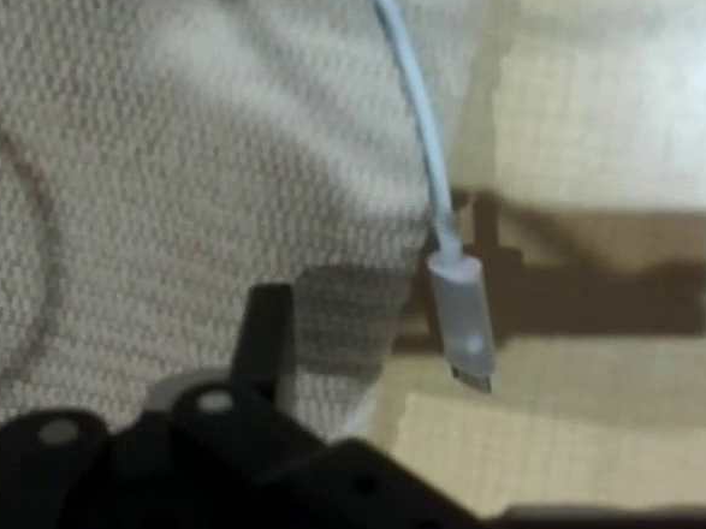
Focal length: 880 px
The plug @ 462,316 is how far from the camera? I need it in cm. 17.9
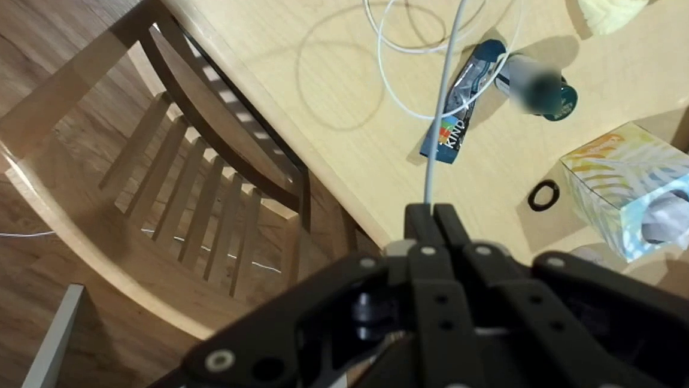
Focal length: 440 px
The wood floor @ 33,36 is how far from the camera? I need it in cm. 111.5
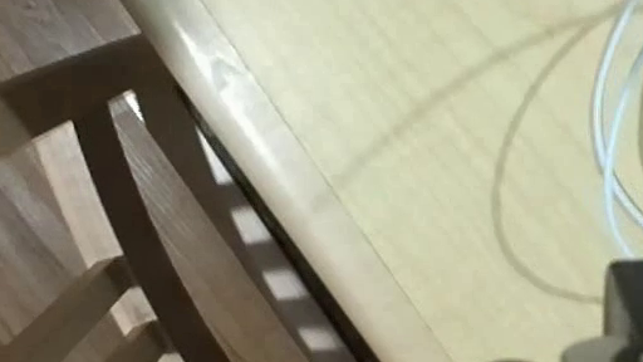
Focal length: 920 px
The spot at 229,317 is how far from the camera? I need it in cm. 115.7
